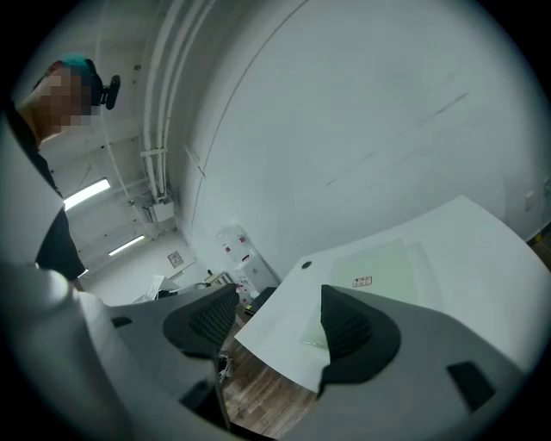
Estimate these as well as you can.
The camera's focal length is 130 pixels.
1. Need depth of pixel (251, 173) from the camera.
about 103cm
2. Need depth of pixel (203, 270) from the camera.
about 426cm
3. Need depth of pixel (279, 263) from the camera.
about 131cm
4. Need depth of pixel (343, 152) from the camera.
about 59cm
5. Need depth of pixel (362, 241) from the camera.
about 54cm
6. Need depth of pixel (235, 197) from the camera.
about 129cm
